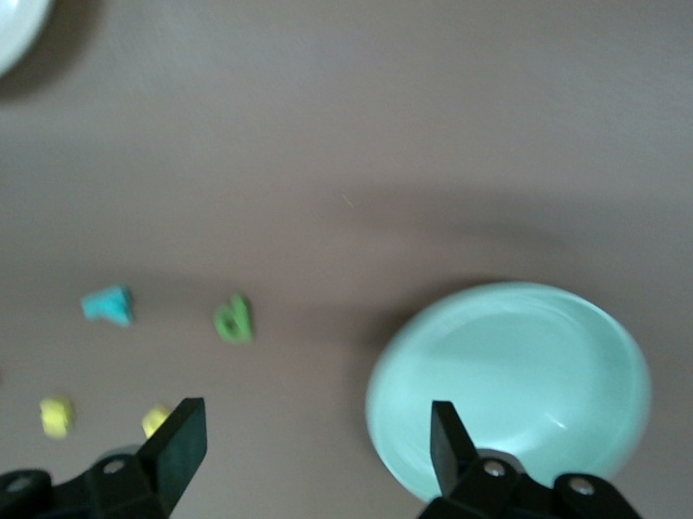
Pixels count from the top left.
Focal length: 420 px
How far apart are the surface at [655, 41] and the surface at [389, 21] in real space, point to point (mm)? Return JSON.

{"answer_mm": 162}

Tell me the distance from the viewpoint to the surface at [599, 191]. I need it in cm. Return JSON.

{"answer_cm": 28}

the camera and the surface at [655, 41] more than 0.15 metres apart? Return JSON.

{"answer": true}

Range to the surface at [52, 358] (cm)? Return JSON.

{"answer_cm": 33}

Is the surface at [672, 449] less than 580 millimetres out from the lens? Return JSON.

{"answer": true}

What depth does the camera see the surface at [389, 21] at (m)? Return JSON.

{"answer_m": 0.25}

